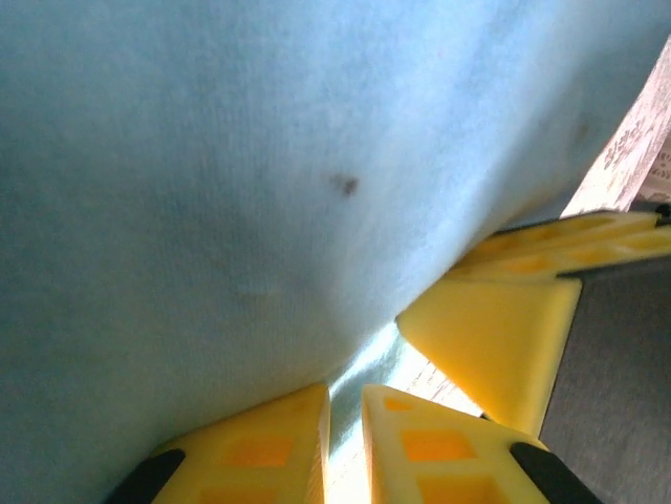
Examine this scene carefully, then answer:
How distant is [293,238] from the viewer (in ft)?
0.22

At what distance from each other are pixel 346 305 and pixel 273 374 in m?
0.02

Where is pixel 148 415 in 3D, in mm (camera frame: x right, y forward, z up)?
(-29, 62, -25)

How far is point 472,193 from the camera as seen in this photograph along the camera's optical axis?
9.7 centimetres

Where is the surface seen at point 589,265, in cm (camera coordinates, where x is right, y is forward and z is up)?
(4.6, 7.5, -0.2)

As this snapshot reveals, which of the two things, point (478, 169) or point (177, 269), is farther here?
point (478, 169)

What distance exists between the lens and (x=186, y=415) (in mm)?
68

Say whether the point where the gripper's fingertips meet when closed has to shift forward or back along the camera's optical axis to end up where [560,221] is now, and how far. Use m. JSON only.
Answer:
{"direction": "forward", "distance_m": 0.027}

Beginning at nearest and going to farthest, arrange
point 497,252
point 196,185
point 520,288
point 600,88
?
point 196,185 → point 520,288 → point 497,252 → point 600,88

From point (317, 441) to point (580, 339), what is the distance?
50 millimetres

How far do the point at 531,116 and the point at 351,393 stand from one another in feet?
0.29

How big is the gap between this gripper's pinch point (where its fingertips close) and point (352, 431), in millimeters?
25

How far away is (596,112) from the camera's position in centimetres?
15.0

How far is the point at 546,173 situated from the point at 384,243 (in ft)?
0.27

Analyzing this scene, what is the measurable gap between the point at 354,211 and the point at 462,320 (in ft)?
0.11

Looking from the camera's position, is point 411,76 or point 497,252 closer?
point 411,76

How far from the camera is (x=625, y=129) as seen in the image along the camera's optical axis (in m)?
0.27

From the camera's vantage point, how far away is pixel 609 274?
0.227 feet

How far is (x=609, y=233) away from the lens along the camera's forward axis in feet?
0.32

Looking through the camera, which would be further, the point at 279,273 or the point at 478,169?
the point at 478,169

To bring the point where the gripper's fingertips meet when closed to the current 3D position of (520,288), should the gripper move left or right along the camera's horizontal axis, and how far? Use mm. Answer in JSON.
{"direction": "right", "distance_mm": 32}

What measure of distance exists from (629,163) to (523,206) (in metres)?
0.30

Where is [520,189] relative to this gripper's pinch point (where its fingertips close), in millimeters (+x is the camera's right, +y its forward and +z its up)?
(54, 32, 54)

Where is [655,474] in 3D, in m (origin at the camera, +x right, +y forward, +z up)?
(0.061, 0.078, -0.042)

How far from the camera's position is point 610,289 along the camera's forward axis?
70mm

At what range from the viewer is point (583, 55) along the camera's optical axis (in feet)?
0.40

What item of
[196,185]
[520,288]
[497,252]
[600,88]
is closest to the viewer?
[196,185]
